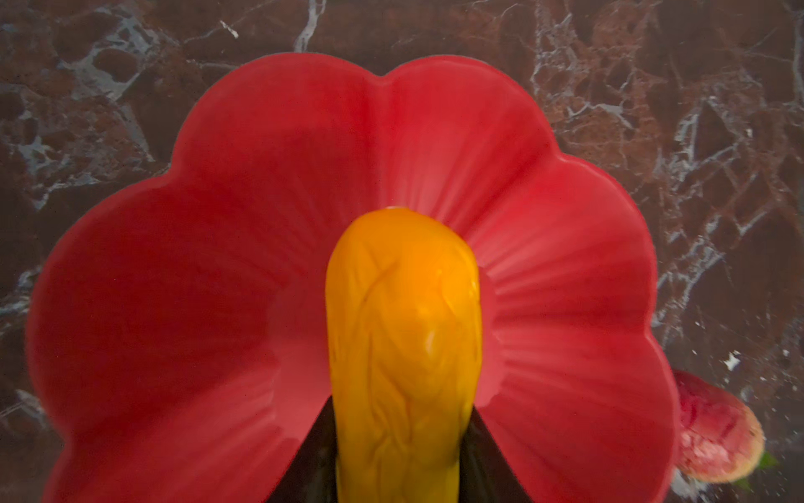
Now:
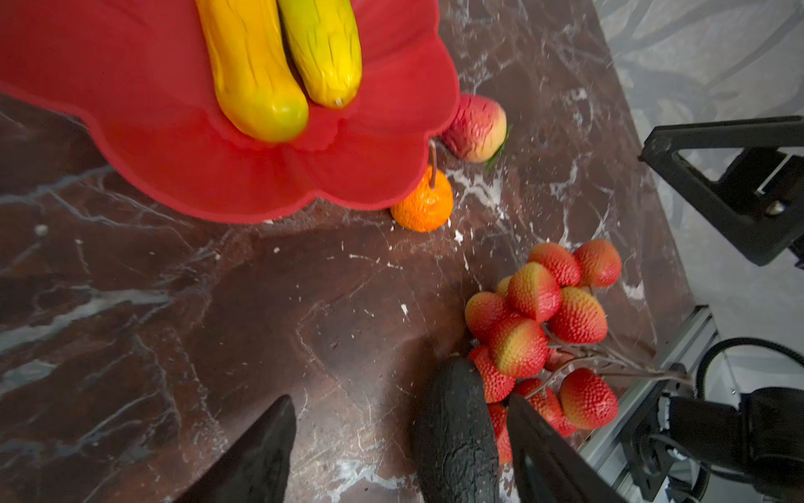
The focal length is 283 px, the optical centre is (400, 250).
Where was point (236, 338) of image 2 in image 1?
out of view
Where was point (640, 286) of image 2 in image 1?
out of view
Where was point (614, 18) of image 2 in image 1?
out of view
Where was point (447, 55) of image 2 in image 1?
[667, 374]
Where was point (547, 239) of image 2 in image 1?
out of view
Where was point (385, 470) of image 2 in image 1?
out of view
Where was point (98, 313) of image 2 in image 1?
out of view
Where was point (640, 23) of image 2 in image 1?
out of view
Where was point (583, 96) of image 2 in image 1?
out of view
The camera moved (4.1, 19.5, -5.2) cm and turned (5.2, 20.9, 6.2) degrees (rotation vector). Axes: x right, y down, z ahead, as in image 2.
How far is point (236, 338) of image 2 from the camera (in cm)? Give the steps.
In image 1: out of view, so can't triangulate
Estimated depth ≈ 15.7 cm
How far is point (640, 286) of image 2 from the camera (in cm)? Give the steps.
In image 1: out of view, so can't triangulate
Estimated depth ≈ 41.6 cm
